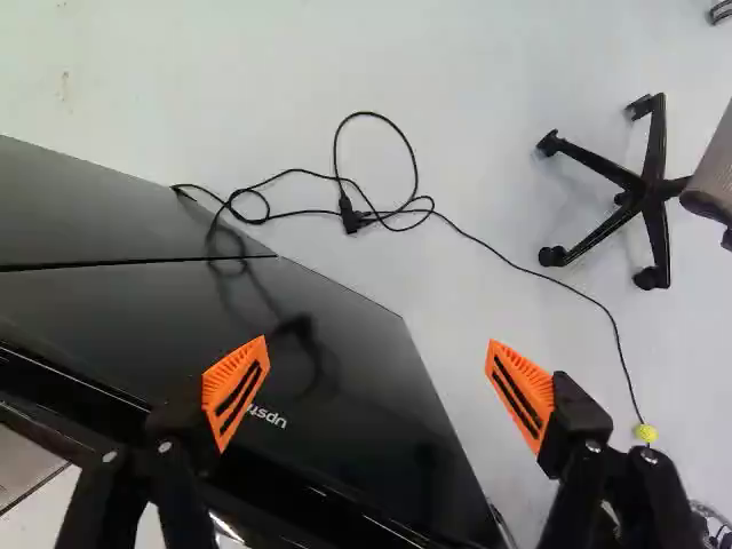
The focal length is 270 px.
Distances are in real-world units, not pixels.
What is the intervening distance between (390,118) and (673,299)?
1.212 m

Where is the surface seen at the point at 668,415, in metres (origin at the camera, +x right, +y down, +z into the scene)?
(1.142, 0.507, 1.027)

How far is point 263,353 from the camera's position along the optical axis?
0.175 m

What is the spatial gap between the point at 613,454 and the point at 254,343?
17.9 centimetres

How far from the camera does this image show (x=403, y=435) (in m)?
0.276

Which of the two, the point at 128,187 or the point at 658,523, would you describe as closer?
the point at 658,523

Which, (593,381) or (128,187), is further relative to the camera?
(593,381)

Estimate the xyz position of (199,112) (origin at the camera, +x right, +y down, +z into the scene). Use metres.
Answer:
(-0.576, -0.566, 0.882)

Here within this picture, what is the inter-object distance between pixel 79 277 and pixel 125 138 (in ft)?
3.174

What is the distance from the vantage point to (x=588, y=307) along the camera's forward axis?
98.0 centimetres

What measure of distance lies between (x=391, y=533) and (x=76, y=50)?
1544mm

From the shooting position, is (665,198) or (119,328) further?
(665,198)

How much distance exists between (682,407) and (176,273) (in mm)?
1683

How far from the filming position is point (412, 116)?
0.896 m

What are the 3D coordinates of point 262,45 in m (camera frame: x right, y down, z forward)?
(-0.364, -0.773, 0.861)

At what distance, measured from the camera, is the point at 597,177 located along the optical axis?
36.63 inches

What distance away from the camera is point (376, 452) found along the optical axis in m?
0.232

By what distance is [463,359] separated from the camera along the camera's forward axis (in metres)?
0.989

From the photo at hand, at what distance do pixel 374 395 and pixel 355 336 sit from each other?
177 mm

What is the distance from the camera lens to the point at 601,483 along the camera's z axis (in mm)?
91

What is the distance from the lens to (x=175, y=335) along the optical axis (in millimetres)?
245

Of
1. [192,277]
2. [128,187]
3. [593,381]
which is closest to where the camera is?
[192,277]

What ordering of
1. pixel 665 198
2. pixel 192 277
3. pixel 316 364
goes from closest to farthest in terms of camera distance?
pixel 316 364, pixel 192 277, pixel 665 198
